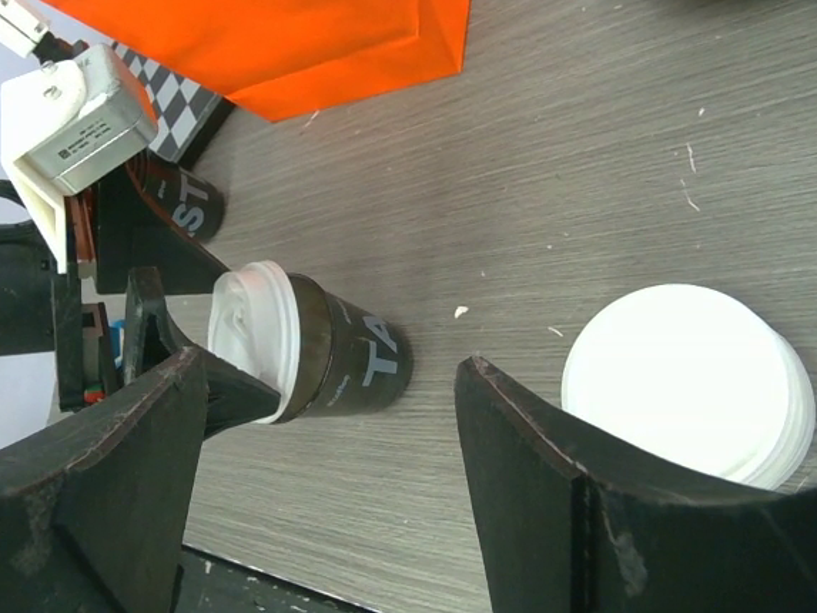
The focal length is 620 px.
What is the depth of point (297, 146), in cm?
54.3
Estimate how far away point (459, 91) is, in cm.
43.2
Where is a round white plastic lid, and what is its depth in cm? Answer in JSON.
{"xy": [683, 374], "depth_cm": 25.2}
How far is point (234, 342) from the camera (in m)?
0.332
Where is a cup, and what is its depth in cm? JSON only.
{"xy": [297, 337], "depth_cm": 31.5}
